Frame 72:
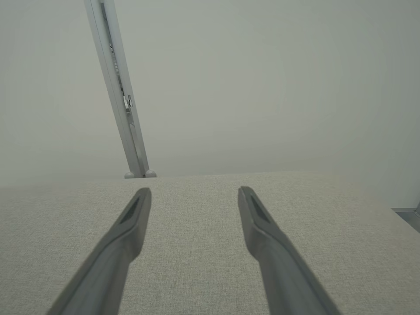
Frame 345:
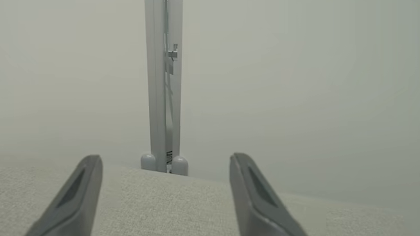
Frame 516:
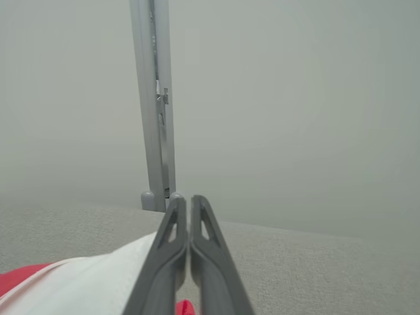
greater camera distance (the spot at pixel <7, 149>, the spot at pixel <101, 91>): The spot at pixel <7, 149>
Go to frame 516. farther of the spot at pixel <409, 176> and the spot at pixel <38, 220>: The spot at pixel <409, 176>
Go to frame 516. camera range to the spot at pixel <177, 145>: 26 in
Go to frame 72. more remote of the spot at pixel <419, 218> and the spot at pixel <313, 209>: The spot at pixel <419, 218>
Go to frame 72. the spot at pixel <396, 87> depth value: 25 in
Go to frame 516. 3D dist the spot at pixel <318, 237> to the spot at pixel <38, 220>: 16 in
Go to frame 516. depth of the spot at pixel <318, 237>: 16 in
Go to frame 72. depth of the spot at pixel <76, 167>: 30 in
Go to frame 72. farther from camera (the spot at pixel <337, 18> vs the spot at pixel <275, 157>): The spot at pixel <275, 157>
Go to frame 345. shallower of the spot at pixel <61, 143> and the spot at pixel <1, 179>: The spot at pixel <1, 179>
